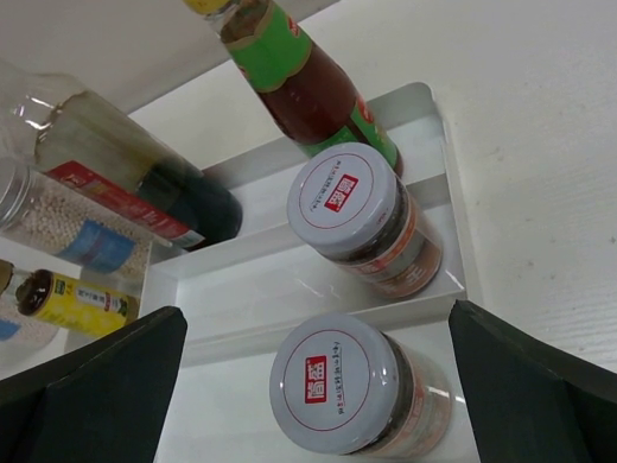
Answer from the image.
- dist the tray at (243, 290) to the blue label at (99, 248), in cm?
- About 12.9 cm
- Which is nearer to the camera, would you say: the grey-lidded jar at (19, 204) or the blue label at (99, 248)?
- The grey-lidded jar
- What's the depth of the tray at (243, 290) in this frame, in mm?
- About 381 mm
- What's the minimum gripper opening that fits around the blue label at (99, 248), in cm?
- About 4.5 cm
